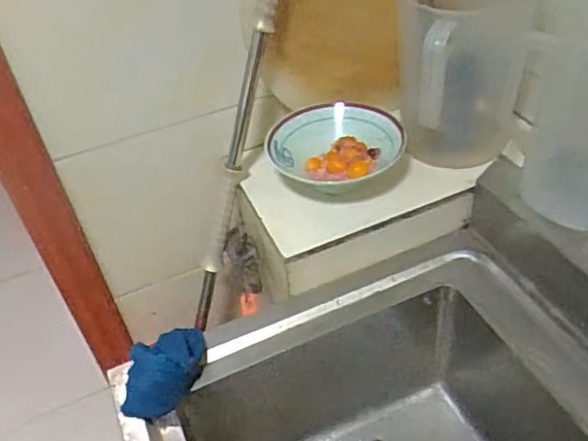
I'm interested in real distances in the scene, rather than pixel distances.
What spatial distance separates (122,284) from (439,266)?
0.558 m

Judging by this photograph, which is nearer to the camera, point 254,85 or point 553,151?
point 553,151

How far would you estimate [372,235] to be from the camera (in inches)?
33.35

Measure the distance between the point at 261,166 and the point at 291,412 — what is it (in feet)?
1.235

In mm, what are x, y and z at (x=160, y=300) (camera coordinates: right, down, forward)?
(-245, 146, 1098)

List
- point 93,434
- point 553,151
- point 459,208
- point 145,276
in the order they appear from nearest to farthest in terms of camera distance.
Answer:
point 553,151
point 459,208
point 145,276
point 93,434

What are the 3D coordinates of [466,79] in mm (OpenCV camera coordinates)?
(238, -194, 825)

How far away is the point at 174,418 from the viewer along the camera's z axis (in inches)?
28.32

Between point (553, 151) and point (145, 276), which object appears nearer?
point (553, 151)

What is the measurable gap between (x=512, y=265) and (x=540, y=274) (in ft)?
0.134

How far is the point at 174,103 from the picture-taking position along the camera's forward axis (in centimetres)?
103.3

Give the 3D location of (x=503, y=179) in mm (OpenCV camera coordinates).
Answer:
(297, -58, 849)

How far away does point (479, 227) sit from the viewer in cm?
90.1

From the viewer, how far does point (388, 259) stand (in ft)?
2.886

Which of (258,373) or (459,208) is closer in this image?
(258,373)

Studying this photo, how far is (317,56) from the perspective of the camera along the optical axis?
910 mm

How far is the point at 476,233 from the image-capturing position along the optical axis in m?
0.906

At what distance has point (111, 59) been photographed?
3.090 feet

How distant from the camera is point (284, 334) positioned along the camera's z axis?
813 millimetres

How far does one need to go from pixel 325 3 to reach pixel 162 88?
1.077 ft

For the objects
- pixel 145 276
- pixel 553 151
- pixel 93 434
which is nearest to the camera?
pixel 553 151

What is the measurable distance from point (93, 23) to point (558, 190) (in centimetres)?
68.8

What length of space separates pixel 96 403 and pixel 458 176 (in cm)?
112.9
